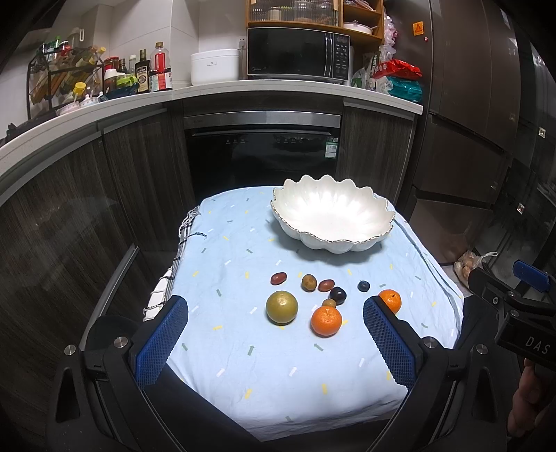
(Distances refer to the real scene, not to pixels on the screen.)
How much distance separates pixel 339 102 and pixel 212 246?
0.647m

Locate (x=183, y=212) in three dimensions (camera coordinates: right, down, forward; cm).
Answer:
(-39.4, -10.5, 85.5)

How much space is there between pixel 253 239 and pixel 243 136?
45.7cm

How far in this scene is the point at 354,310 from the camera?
32.0cm

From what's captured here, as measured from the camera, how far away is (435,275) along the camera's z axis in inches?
14.06

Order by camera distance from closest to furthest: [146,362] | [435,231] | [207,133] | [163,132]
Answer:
[146,362], [163,132], [207,133], [435,231]

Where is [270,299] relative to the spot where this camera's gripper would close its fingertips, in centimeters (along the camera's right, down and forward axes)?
(-0.7, 5.5, 16.6)

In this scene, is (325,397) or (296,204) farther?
(296,204)

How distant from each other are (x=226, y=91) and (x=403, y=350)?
77.0 cm

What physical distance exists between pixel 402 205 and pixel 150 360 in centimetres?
102.9

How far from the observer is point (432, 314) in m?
0.291

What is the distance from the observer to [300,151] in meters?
0.757

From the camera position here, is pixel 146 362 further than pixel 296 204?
No

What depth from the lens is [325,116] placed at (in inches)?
26.24

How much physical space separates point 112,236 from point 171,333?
470 mm

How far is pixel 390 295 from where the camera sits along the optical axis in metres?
0.298

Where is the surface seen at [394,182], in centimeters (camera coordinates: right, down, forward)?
(53.0, -24.2, 82.3)

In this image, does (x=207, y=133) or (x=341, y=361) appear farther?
(x=207, y=133)

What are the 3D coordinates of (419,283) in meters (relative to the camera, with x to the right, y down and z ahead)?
(0.289, 0.093, 0.349)

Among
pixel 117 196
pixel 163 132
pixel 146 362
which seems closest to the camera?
pixel 146 362

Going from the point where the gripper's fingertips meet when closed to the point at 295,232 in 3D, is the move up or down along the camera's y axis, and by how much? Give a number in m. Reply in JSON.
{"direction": "up", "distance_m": 0.042}

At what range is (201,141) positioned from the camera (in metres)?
0.718

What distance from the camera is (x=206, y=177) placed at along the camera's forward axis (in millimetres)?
819

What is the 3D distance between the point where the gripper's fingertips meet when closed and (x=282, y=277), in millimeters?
239

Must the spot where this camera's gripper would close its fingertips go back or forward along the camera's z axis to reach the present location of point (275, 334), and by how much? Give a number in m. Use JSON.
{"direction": "forward", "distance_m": 0.158}

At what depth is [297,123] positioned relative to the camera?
68.7 cm

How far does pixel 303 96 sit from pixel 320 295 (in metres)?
0.646
